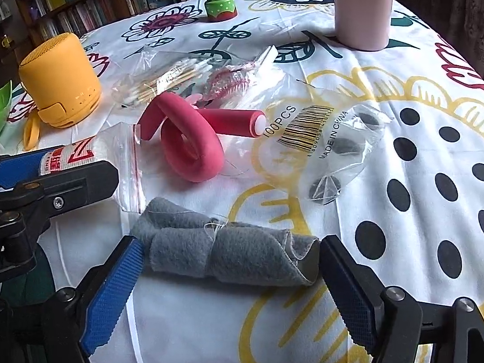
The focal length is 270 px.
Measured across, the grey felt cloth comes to 0.026 m.
